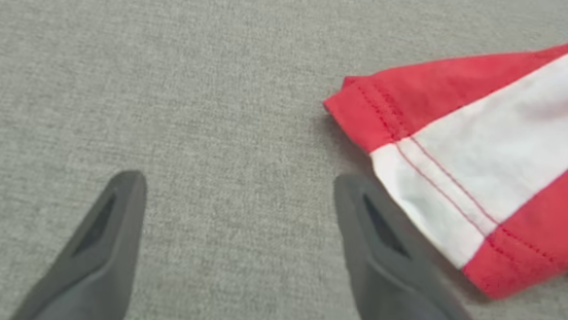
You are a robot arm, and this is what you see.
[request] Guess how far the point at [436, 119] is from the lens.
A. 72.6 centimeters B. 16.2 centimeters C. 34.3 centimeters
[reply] B
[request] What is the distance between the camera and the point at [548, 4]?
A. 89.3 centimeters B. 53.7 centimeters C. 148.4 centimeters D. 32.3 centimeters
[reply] D
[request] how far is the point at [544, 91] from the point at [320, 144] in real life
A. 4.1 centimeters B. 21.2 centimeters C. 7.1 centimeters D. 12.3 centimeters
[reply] C
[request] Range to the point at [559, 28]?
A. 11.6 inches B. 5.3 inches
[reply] A
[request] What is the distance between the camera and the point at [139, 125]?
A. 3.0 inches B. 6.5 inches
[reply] B
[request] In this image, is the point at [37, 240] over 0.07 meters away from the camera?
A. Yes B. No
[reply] A
